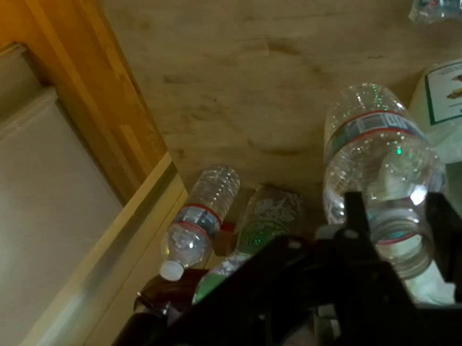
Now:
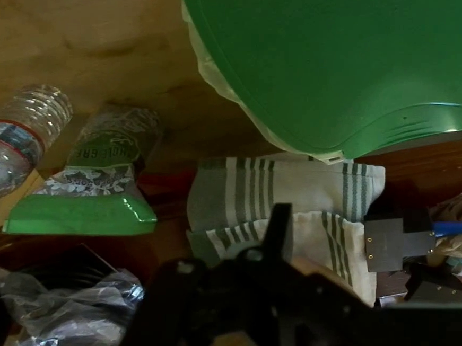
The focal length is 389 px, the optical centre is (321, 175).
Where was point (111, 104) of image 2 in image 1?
[270, 186]
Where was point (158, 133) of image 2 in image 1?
[301, 217]
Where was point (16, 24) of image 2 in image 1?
[218, 125]
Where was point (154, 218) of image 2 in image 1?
hidden
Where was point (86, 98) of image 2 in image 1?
[252, 178]
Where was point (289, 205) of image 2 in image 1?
on the gripper
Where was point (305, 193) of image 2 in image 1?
hidden
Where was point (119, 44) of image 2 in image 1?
[288, 148]
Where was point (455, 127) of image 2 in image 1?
out of view
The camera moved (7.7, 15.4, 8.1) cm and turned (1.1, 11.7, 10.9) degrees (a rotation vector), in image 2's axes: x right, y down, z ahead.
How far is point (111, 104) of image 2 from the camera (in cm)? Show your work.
In image 1: (270, 186)
Lens distortion: small
With the camera's turn undone = (270, 186) rotated by (-1.1, -11.7, -10.9) degrees = (190, 212)
Disparity in y = 212 - 104 = 108 px
Pixels from centre = 212 - 175 = 37 px
Depth = (focal length × move down - pixels from centre × move ahead) / disparity = (389 × 15.4 - 37 × 8.1) / 108 = (5990.6 - 299.7) / 108 = 5690.9 / 108 = 52.7 cm
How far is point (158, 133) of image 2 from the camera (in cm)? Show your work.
In image 1: (301, 217)
Lens distortion: small
With the camera's turn undone = (301, 217) rotated by (-1.1, -11.7, -10.9) degrees = (229, 237)
Disparity in y = 237 - 133 = 104 px
Pixels from centre = 237 - 175 = 62 px
Depth = (focal length × move down - pixels from centre × move ahead) / disparity = (389 × 15.4 - 62 × 8.1) / 104 = (5990.6 - 502.2) / 104 = 5488.4 / 104 = 52.8 cm
